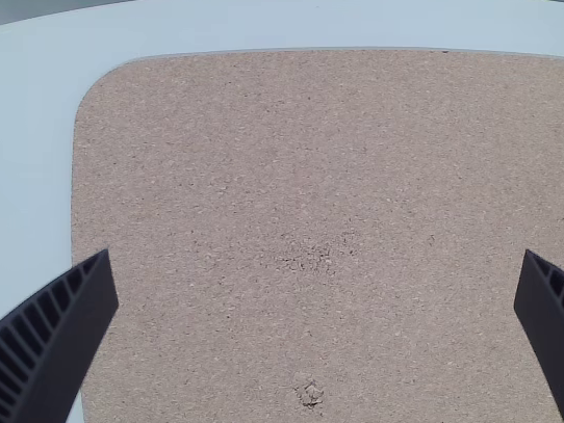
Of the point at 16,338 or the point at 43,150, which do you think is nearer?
the point at 16,338

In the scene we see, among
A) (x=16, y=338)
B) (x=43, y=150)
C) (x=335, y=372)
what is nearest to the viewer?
(x=16, y=338)

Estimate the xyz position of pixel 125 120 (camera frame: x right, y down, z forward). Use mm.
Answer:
(-87, -50, 303)

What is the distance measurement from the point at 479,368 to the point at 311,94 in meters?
0.176

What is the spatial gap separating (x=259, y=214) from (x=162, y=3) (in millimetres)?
146

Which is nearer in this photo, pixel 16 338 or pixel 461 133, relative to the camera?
pixel 16 338

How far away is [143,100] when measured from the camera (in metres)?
0.306

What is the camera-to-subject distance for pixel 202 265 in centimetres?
28.7

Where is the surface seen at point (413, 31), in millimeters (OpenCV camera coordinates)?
(79, -110, 329)

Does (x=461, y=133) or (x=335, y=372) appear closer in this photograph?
(x=335, y=372)

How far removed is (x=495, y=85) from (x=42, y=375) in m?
0.307

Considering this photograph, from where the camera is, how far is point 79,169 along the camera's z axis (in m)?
0.295

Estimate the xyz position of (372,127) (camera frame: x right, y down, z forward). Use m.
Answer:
(0.049, -0.046, 0.309)

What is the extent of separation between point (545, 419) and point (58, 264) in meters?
0.284

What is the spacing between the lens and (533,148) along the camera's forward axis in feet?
1.028

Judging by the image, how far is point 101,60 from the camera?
0.313 m

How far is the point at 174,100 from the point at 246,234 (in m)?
0.085

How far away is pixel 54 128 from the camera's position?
0.302 meters

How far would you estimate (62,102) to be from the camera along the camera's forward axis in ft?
1.001

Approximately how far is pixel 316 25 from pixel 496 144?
127 mm

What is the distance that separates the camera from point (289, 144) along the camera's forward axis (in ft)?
0.998

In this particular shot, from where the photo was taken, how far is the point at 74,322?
109mm

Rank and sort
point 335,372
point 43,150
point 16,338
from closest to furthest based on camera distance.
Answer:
point 16,338
point 335,372
point 43,150
